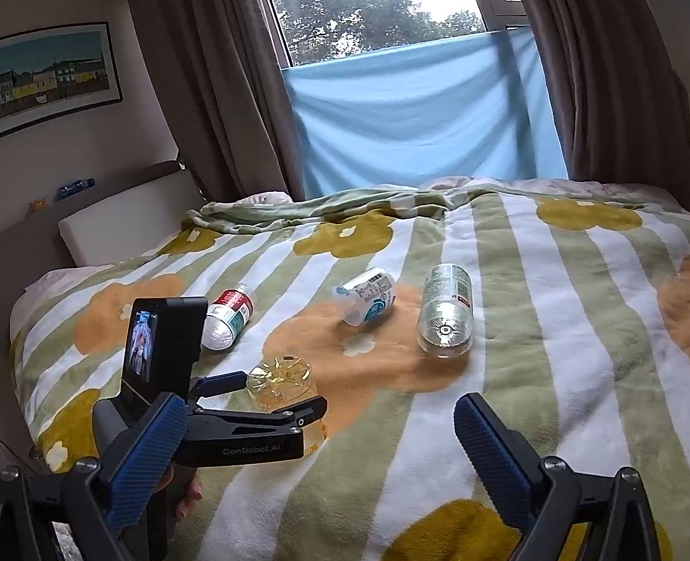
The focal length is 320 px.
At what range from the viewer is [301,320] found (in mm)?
485

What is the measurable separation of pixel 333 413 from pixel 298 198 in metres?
1.140

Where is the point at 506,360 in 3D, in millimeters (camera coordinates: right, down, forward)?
(175, 82, 304)

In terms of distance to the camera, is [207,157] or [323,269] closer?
[323,269]

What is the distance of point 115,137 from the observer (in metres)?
1.032

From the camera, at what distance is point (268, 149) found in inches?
45.16

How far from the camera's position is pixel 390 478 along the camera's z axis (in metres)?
0.212

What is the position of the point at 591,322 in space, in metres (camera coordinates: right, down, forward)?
(0.305, 0.043, 0.304)

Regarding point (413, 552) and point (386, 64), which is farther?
point (386, 64)

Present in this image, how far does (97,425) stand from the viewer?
144 millimetres

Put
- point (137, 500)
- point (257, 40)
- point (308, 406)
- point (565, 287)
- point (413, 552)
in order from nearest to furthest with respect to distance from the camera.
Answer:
point (137, 500)
point (413, 552)
point (308, 406)
point (565, 287)
point (257, 40)

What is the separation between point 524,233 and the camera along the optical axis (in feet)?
1.667

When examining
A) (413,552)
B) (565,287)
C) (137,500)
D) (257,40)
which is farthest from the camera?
(257,40)

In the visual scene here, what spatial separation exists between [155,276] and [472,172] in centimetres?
114.4

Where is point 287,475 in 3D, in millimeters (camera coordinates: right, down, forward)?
(-47, 168, 236)

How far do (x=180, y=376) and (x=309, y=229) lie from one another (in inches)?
28.17

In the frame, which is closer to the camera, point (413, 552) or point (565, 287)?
point (413, 552)

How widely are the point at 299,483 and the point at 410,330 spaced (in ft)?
0.773

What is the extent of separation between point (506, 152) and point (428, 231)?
28.41 inches

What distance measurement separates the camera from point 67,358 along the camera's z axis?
458 millimetres

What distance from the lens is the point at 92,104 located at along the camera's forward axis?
0.894m

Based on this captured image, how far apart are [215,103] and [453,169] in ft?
3.290

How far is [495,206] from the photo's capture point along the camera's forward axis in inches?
24.65
